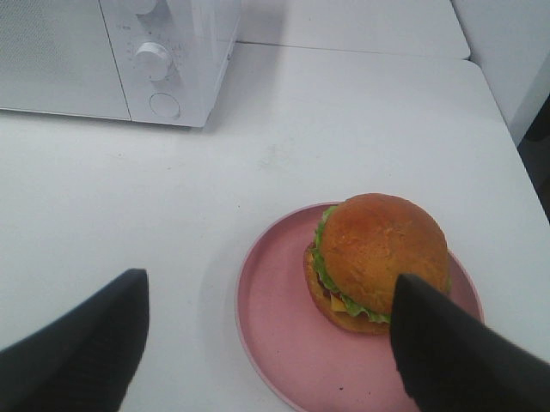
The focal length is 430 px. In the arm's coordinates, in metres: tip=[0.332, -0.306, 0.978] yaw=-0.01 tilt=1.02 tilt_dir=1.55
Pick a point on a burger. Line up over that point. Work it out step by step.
Burger: pixel (379, 262)
Going straight down, the gripper lands: below the image
Gap right in the image ≈ 0.081 m
Gap up in the image ≈ 0.098 m
Image right, in the arm's axes = (cos(yaw), sin(yaw)) = (cos(-0.01), sin(-0.01)) = (1.000, -0.010)
Image up, in the arm's axes = (-sin(yaw), cos(yaw)) = (0.010, 1.000)
Move = gap right × image right + gap up × image up = 0.081 × (1.000, -0.010) + 0.098 × (0.010, 1.000) = (0.082, 0.097) m
Target = tip + move = (0.332, -0.306) + (0.082, 0.097) = (0.414, -0.209) m
Distance to move = √(0.082² + 0.097²) = 0.127 m
Lined up already (within 0.02 m)? 0.127 ≥ 0.02, so no
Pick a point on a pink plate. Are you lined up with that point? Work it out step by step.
Pink plate: pixel (284, 343)
Going straight down, the gripper lands: below the image
Gap right in the image ≈ 0.016 m
Gap up in the image ≈ 0.069 m
Image right, in the arm's axes = (cos(yaw), sin(yaw)) = (cos(-0.01), sin(-0.01)) = (1.000, -0.010)
Image up, in the arm's axes = (-sin(yaw), cos(yaw)) = (0.010, 1.000)
Move = gap right × image right + gap up × image up = 0.016 × (1.000, -0.010) + 0.069 × (0.010, 1.000) = (0.017, 0.069) m
Target = tip + move = (0.332, -0.306) + (0.017, 0.069) = (0.349, -0.237) m
Distance to move = √(0.017² + 0.069²) = 0.071 m
Lined up (within 0.02 m)? 0.071 ≥ 0.02, so no
